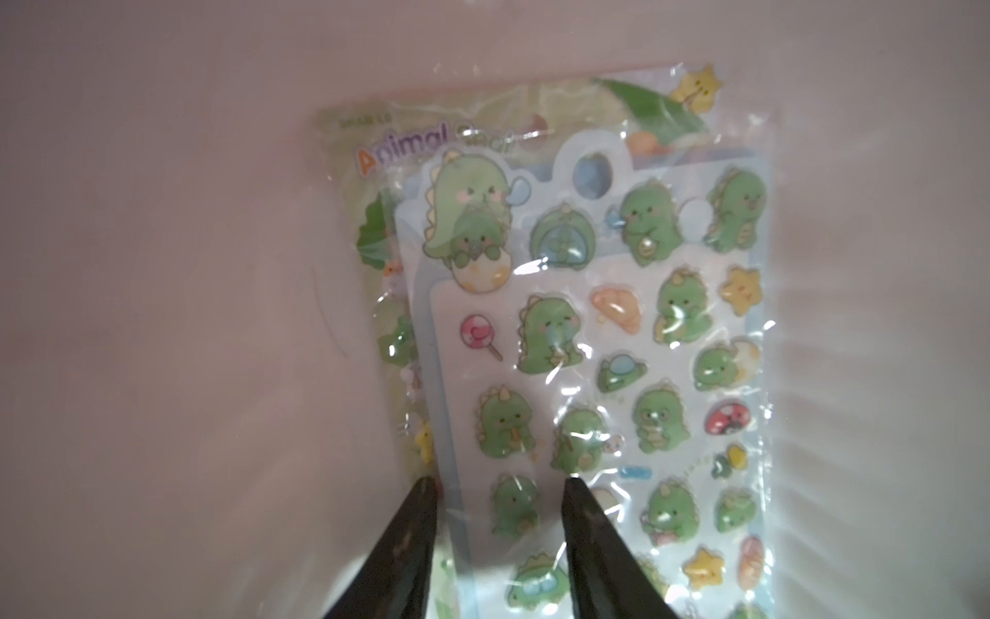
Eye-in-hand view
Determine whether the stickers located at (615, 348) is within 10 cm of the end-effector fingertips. Yes
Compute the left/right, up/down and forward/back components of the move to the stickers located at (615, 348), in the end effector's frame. Right: 3.4 cm / up: 3.3 cm / forward: 2.1 cm
